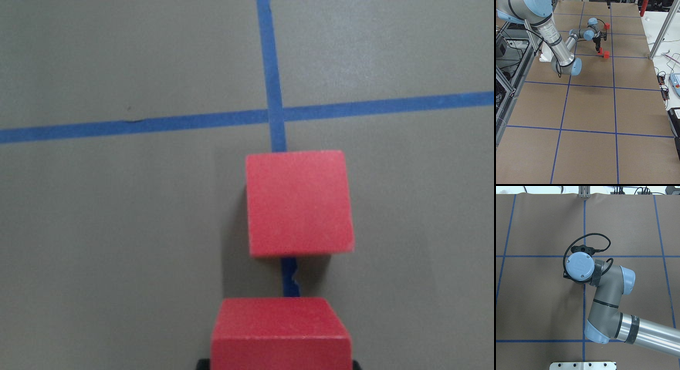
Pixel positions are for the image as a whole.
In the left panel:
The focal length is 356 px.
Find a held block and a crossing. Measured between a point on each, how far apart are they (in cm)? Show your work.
Held block: at (279, 334), depth ≈ 13.4 cm
Crossing: at (273, 116), depth ≈ 23.8 cm
Difference across the image ≈ 10.1 cm
Depth difference = 23.8 − 13.4 = 10.4 cm
Distance = √(difference across the image² + depth difference²) = √(10.1² + 10.4²) = 14.5 cm
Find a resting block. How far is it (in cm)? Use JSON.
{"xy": [298, 203], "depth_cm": 17.4}
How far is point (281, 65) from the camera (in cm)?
24.6
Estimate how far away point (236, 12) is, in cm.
25.6
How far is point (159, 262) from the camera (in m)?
0.22
